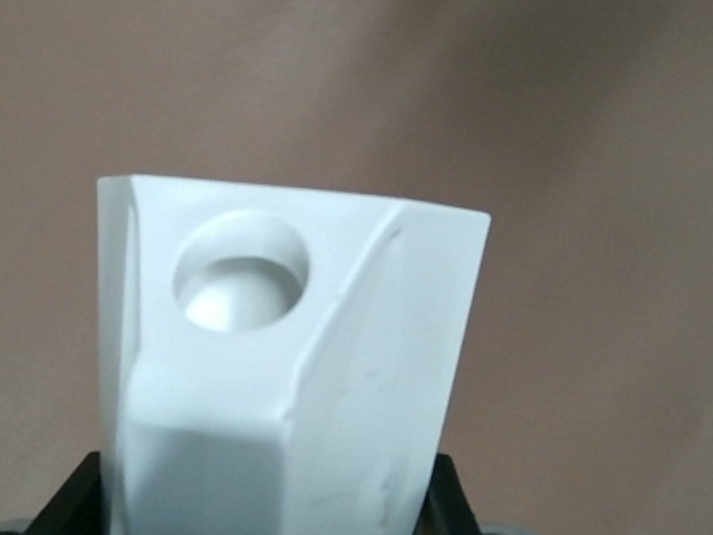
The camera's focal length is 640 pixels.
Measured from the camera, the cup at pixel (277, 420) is 10.6 cm away.
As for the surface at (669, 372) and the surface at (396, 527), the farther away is the surface at (669, 372).
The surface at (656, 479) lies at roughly 57.5 cm from the camera.
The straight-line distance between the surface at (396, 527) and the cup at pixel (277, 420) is 6.2 cm.
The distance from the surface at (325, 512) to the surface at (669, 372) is 51.9 cm.
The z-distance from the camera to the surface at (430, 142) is 52.5 cm.
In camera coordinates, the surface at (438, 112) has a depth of 52.5 cm.
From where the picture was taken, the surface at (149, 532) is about 11.4 cm away.
